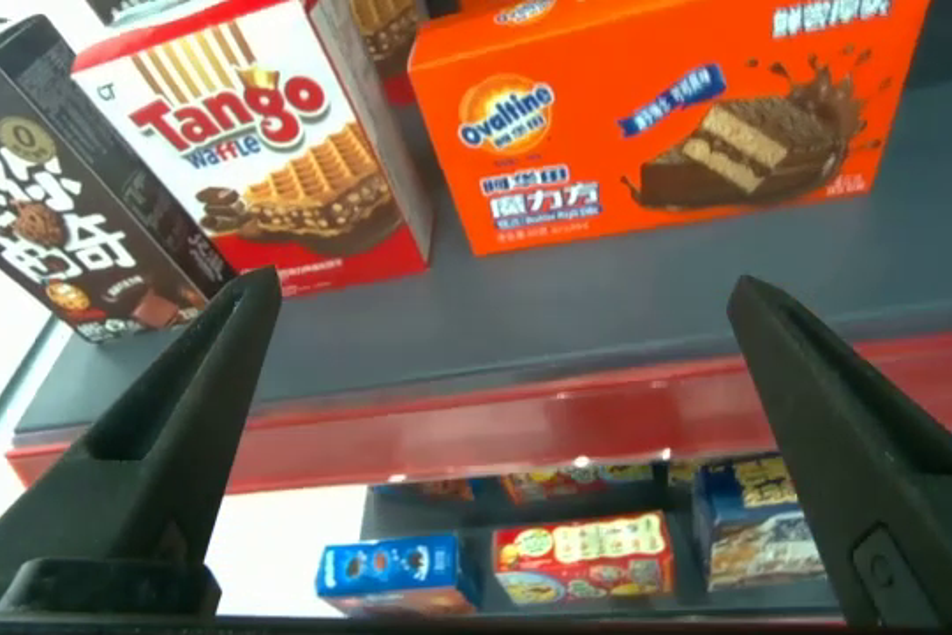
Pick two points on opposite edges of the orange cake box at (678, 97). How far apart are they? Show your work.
Real span ~ 17.1 cm
Opposite edges: (431, 137), (910, 61)
Span in the image = sqrt((910 - 431)**2 + (137 - 61)**2) = 485 px
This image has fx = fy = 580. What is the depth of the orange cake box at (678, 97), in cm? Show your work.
Distance from the camera = focal length * real span / span in the image = 580 * 17.1 / 485 = 20.4 cm
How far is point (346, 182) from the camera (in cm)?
24.2
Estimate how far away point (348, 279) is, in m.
0.287
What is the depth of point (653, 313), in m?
0.232
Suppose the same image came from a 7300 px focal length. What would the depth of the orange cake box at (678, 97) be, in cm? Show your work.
Distance from the camera = focal length * real span / span in the image = 7300 * 17.1 / 485 = 257.4 cm
